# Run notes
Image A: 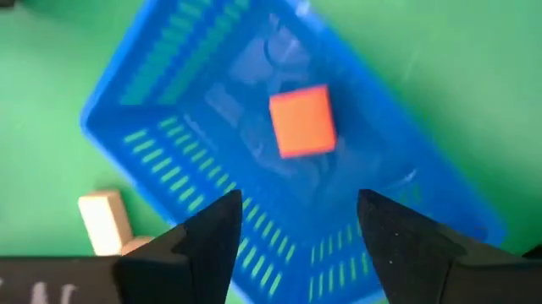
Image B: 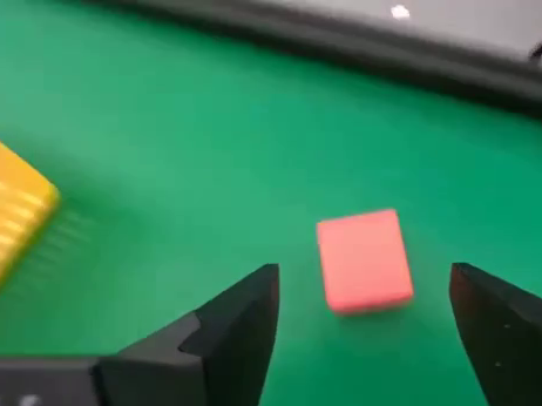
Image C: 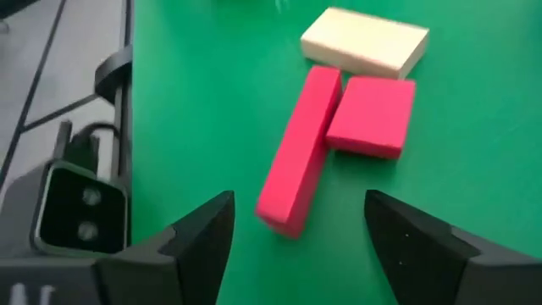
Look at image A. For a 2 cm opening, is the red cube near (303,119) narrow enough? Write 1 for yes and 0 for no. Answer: 0
